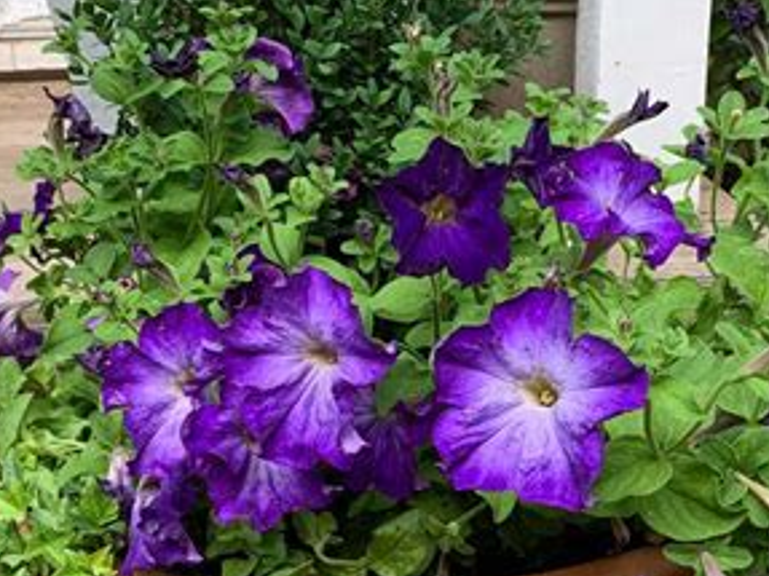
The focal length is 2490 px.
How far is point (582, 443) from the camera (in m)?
0.946
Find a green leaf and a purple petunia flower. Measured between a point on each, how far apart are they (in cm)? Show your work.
Green leaf: at (687, 505), depth: about 101.7 cm
Purple petunia flower: at (529, 403), depth: about 96.2 cm
Difference in the image plane: about 7.8 cm
Depth difference = 101.7 - 96.2 = 5.5 cm
Straight-line distance = sqrt(difference in the image plane^2 + depth difference^2) = sqrt(7.8^2 + 5.5^2) = 9.5 cm
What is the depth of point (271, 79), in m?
1.187
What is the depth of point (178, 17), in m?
1.371
